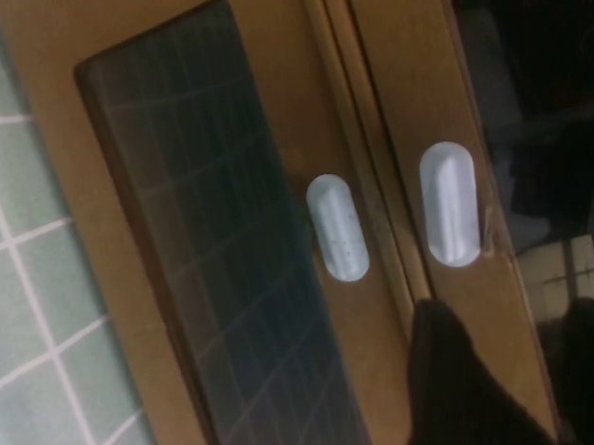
In this image, the depth of the surface at column 17, row 428 is roughly twenty-two centimetres.
Depth comparison of the surface at column 27, row 164 and the surface at column 466, row 352: the farther is the surface at column 27, row 164.
The surface at column 22, row 338 sits twenty-three centimetres from the camera.
Looking through the camera, the surface at column 72, row 277 is about twenty-six centimetres away.
The camera sees the surface at column 82, row 392 at a depth of twenty-five centimetres.
The surface at column 44, row 354 appears at a camera distance of twenty-four centimetres.
The 3D distance between the surface at column 27, row 164 and the surface at column 72, row 277 comes to five centimetres.
